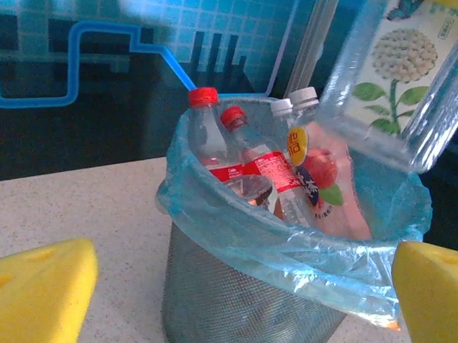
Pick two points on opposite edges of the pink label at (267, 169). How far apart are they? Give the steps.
Actual size ≈ 4.4 cm
Opposite edges: (260, 157), (280, 192)
Size in the image = sqrt((280 - 260)^2 + (192 - 157)^2) = 40 px
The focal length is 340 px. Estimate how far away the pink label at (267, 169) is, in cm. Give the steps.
Depth = focal length * actual size / size in the image = 340 * 4.4 / 40 = 37.4 cm
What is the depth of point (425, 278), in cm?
7.8
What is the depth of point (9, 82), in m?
0.522
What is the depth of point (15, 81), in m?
0.526
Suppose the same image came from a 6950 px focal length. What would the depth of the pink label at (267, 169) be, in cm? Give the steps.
Depth = focal length * actual size / size in the image = 6950 * 4.4 / 40 = 764.5 cm
